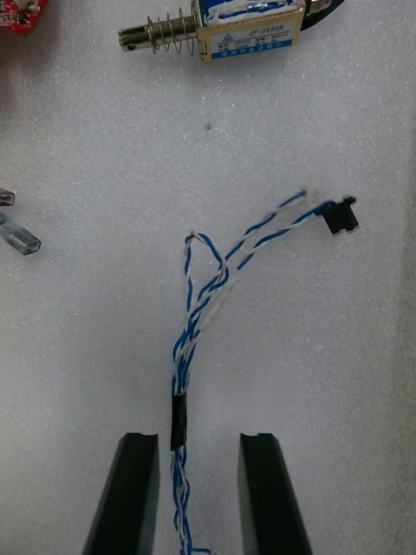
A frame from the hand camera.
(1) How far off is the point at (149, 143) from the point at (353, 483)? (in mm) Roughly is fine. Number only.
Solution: 139
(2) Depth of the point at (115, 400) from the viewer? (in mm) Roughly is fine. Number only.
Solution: 120
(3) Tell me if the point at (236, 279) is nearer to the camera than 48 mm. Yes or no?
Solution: No.
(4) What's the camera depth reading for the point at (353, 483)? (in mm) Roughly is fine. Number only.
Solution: 123
